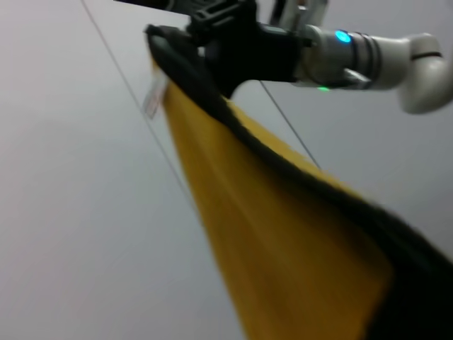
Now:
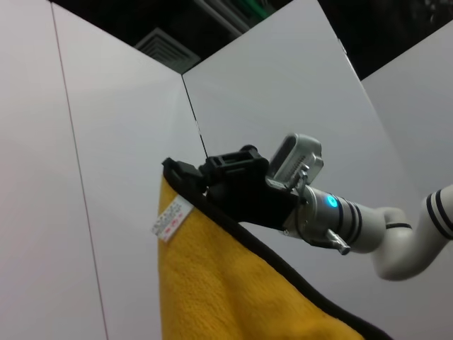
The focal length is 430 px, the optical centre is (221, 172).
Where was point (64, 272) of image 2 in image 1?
[176, 237]
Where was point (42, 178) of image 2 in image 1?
[130, 161]
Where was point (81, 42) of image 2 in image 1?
[121, 25]
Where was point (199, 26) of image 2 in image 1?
out of view
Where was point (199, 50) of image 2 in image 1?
out of view
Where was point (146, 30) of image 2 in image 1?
out of view
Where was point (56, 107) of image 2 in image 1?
[120, 94]
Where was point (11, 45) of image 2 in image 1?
[64, 50]
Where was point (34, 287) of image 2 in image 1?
[156, 256]
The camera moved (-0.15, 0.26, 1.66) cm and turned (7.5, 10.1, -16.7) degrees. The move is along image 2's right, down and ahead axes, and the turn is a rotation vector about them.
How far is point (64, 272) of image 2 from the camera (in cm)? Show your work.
Same point in image 1: (176, 237)
Lens distortion: small
With the camera's turn undone = (176, 237) rotated by (-7.5, -10.1, 16.7) degrees = (69, 271)
Disparity in x = 69 − 64 = 5 px, too small to triangulate
Depth by eye ≈ 54.1 cm
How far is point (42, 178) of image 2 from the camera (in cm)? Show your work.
Same point in image 1: (130, 161)
Lens distortion: small
With the camera's turn undone = (130, 161) rotated by (-7.5, -10.1, 16.7) degrees = (47, 179)
Disparity in x = 47 − 42 = 5 px, too small to triangulate
Depth by eye ≈ 58.6 cm
